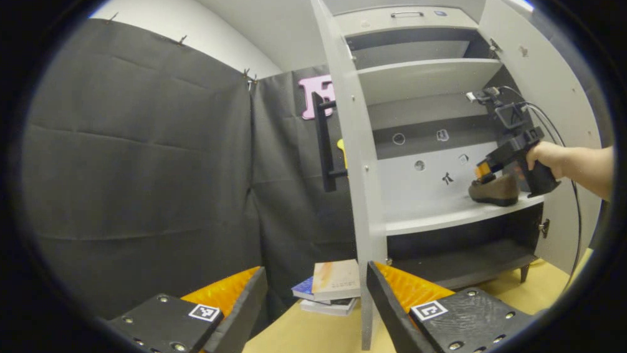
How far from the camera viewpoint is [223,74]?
1.194 meters

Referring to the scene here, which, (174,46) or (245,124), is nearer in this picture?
(174,46)

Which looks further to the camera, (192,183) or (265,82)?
(265,82)

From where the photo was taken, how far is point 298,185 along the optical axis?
1.234 m

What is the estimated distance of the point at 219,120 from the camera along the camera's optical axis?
1.105 m

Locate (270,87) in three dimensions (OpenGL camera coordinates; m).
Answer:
(-0.334, 0.780, -1.373)

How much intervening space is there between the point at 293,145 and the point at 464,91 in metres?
1.038

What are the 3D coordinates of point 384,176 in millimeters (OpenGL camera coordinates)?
(271, 0, -733)

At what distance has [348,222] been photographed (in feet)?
3.773

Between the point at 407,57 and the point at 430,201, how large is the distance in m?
0.651

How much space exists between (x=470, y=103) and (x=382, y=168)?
0.511m

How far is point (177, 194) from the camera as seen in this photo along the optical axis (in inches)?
30.57

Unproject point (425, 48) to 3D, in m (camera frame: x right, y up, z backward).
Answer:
(0.429, 0.540, -0.518)

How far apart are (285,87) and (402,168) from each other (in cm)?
109.9

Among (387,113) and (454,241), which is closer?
(454,241)

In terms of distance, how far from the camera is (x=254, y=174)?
4.262 ft

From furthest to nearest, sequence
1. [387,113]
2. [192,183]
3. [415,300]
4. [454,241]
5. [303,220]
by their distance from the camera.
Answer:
[303,220] > [192,183] > [387,113] > [454,241] > [415,300]

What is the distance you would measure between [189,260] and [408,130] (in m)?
1.158

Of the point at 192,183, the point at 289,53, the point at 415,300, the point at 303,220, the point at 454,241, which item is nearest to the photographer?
the point at 415,300

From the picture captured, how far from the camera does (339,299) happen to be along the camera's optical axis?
57.8 centimetres

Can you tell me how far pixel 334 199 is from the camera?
46.40 inches

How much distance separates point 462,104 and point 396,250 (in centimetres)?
70.6

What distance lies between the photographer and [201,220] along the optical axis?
86.0 centimetres
